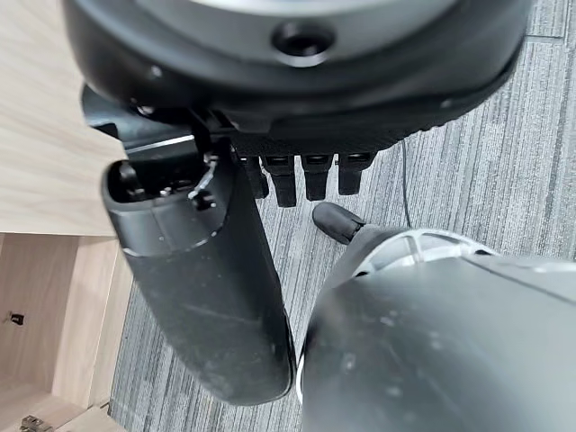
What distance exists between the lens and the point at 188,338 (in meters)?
0.07

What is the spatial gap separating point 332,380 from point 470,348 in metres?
0.04

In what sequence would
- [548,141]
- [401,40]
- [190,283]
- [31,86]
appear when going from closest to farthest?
[401,40], [190,283], [31,86], [548,141]

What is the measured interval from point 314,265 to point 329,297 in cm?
45.6

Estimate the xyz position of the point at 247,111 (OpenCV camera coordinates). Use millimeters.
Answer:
(-8, -22, 53)

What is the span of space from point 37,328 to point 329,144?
80.8 cm

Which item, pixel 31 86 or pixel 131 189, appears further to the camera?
pixel 31 86

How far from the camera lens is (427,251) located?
4.91 inches

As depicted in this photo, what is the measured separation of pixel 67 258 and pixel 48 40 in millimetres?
415

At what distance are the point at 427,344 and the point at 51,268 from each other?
758 mm

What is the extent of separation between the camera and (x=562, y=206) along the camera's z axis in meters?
0.52

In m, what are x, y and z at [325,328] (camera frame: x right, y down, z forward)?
(0.014, 0.038, 0.100)

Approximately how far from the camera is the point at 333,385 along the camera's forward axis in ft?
0.26

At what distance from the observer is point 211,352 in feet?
0.25

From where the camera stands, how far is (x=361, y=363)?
0.08 metres

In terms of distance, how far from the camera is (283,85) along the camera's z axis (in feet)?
0.16

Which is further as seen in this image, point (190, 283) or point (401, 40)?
point (190, 283)

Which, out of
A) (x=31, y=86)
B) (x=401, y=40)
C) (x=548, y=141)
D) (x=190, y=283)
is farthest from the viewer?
(x=548, y=141)

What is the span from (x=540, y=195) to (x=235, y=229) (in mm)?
686

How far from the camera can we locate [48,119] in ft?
1.32

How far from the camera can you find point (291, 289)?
1.887 feet

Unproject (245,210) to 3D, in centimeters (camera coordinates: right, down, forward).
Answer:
(-1.0, -0.4, 6.4)
